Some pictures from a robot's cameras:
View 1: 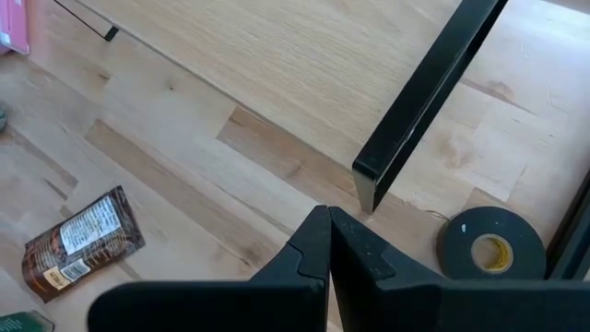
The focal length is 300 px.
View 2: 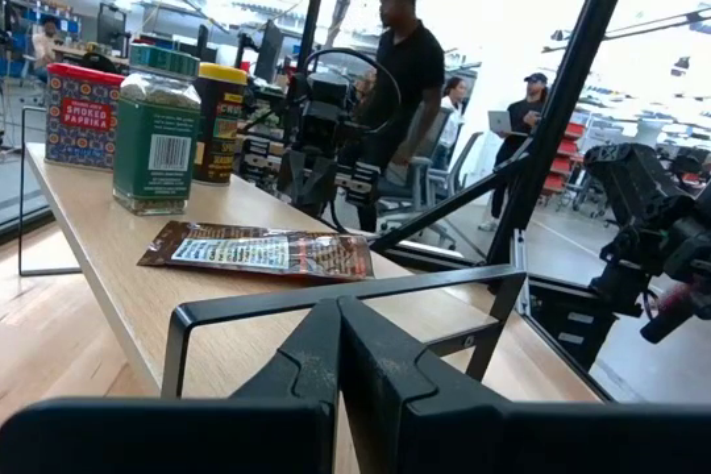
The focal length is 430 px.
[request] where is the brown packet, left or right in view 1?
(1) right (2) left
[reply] (2) left
